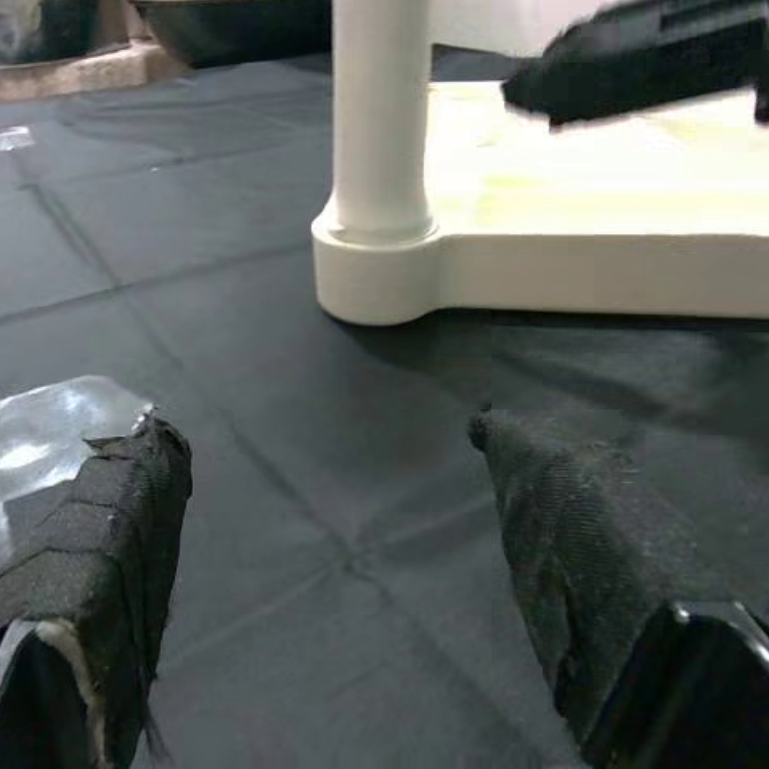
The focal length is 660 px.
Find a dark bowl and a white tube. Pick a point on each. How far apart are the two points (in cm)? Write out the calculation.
Dark bowl: at (209, 31), depth ≈ 88.2 cm
White tube: at (384, 53), depth ≈ 22.9 cm
Offset in the image plane ≈ 38.9 cm
Depth offset = 88.2 - 22.9 = 65.3 cm
Total distance = √(offset in the image plane² + depth offset²) = √(38.9² + 65.3²) = 76.0 cm
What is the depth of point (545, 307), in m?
0.28
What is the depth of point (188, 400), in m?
0.24
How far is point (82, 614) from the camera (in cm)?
6.3
